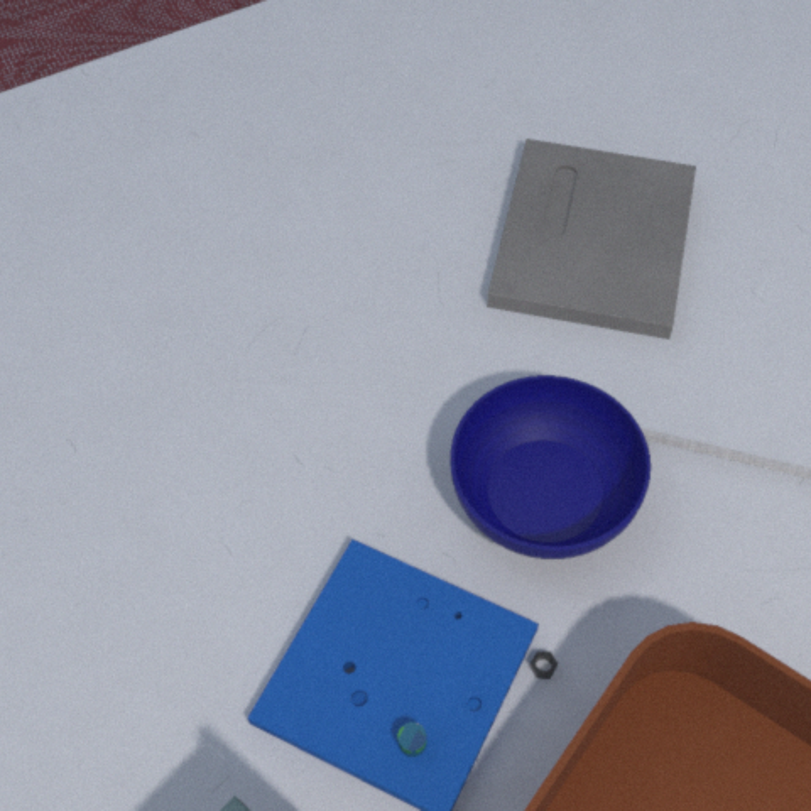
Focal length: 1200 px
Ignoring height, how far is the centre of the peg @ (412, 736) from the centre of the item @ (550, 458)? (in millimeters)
168 millimeters
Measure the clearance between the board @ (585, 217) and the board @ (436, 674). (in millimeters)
186 millimeters
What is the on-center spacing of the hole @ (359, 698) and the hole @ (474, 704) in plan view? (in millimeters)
60 millimeters
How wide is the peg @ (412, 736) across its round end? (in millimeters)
14 millimeters
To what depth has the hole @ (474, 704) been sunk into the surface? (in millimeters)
3 millimeters
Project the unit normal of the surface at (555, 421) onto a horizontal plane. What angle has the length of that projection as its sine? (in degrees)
46 degrees
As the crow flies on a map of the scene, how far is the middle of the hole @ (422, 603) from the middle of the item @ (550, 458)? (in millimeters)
102 millimeters
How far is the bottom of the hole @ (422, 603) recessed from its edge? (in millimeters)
3 millimeters
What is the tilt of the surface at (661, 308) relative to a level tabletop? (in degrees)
0 degrees
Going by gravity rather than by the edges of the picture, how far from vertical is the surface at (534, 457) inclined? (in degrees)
90 degrees
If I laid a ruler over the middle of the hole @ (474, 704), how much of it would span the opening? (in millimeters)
8 millimeters
